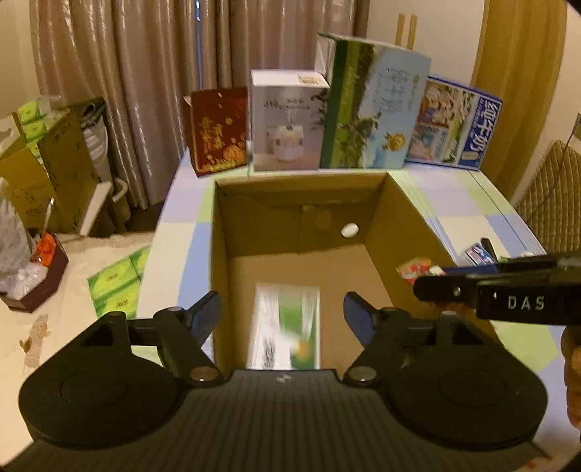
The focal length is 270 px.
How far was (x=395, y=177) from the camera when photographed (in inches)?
21.91

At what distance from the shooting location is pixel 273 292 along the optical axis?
340 mm

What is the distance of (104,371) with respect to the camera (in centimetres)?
5.1

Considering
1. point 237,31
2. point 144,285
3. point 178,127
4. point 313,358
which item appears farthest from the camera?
point 178,127

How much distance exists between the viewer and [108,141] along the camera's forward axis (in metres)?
1.196

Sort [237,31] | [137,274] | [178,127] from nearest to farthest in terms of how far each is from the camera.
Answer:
[137,274]
[237,31]
[178,127]

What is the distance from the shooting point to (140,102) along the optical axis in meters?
1.172

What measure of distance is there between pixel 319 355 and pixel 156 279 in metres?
0.238

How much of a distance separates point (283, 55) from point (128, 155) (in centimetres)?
99.7

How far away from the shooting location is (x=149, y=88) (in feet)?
3.788

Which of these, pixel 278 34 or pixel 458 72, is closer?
pixel 458 72

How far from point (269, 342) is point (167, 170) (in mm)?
1476

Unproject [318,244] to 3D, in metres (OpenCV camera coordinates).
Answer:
(0.050, 0.020, 0.384)

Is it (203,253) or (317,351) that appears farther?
(203,253)

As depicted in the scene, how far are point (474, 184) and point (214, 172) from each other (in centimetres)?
63.7

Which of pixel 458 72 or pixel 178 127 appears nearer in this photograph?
pixel 458 72

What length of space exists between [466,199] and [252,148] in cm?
48.8

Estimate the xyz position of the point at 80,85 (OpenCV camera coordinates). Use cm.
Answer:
(-114.3, -81.9, 103.6)

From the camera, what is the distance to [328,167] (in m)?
0.553

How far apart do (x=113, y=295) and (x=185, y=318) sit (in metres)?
0.541

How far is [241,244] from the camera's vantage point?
362 mm

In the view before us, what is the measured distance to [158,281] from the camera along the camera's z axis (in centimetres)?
34.1

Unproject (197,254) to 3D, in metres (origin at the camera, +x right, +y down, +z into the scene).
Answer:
(-0.124, 0.035, 0.379)
